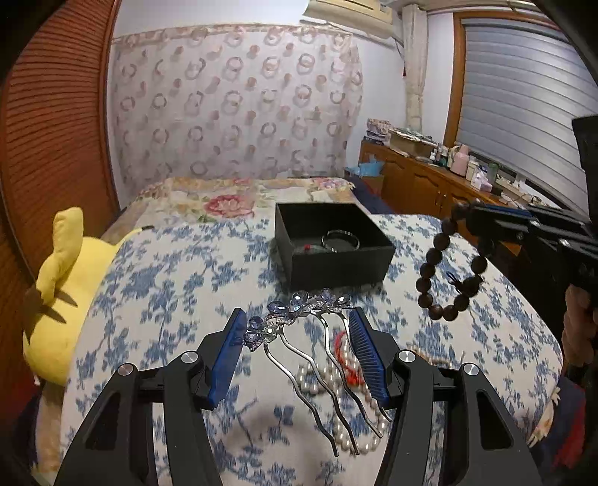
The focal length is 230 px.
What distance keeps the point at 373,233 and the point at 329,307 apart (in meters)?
0.20

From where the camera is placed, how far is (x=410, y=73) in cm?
151.3

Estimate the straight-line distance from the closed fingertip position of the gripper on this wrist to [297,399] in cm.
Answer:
9.2

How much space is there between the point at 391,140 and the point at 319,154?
2.325 ft

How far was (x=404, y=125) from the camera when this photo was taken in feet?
6.28

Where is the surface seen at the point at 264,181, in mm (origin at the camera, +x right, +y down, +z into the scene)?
(-217, -458, 1377)

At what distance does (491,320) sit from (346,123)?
220.6cm

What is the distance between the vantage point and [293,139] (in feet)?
6.42

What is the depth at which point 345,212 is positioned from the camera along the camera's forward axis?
0.36 m

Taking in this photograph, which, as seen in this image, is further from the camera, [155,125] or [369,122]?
[369,122]

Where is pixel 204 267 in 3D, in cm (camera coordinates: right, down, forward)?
(-12.6, 1.7, 28.9)

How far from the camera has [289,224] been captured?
1.141 feet

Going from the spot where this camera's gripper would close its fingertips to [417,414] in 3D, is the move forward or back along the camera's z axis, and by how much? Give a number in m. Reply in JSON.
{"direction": "back", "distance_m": 0.082}

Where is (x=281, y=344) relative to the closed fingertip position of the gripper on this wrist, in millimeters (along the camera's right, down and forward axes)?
(-16, 51, 79)

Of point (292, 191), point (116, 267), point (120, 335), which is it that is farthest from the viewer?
point (292, 191)

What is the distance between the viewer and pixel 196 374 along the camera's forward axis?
0.227 feet

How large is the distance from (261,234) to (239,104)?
1844 millimetres

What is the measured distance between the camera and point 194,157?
1.78 m

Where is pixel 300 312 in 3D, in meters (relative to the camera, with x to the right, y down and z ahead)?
(0.001, 0.035, 0.136)

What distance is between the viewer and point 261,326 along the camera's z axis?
0.412 feet

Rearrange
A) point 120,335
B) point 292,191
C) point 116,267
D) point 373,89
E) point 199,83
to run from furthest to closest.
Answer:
point 373,89 > point 199,83 > point 292,191 > point 116,267 > point 120,335

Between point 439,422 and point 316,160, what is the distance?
7.423ft

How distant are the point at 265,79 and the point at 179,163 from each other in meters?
1.07

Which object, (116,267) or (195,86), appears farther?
(195,86)

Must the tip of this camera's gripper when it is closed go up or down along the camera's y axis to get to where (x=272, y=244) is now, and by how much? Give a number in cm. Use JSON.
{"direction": "up", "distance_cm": 4.9}

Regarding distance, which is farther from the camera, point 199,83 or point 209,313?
point 199,83

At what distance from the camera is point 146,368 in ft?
0.53
